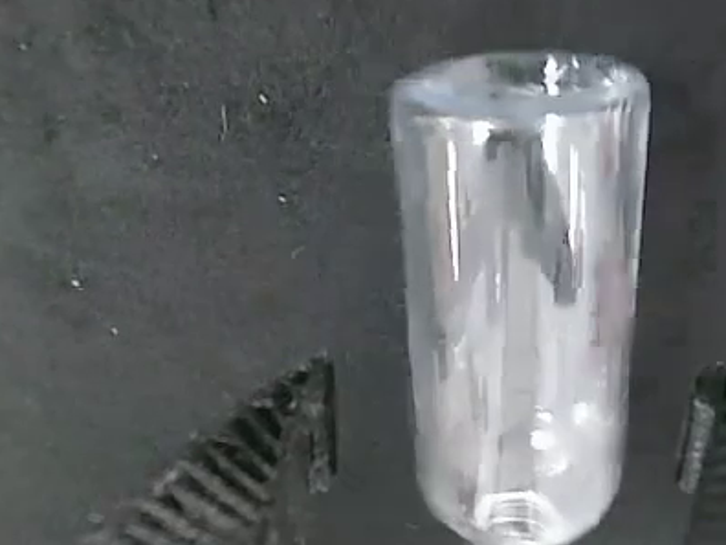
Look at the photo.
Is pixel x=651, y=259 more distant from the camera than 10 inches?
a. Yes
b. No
b
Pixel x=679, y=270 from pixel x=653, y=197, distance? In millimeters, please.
18 millimeters
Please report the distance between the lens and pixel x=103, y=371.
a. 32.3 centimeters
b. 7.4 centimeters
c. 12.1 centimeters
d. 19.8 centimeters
d
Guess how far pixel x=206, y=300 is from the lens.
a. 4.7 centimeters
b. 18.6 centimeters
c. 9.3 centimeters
b
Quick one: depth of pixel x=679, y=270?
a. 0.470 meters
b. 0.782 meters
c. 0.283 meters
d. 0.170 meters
d
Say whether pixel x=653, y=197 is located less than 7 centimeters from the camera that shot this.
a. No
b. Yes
a
